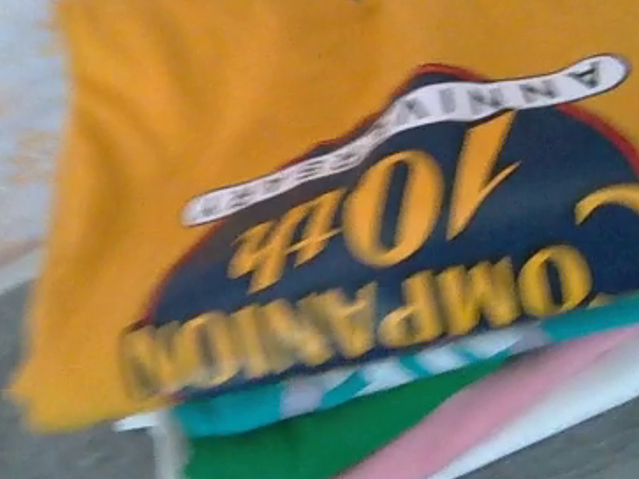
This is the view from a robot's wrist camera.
Prompt: I want to know how far the surface at [462, 187] is from the camera.
Response: approximately 19.8 cm

Prompt: Give the depth of the surface at [266, 412] relative to the camera.
Response: approximately 25.0 cm

Prompt: The surface at [90, 321] from the surface at [462, 187], distance?
Response: approximately 13.3 cm

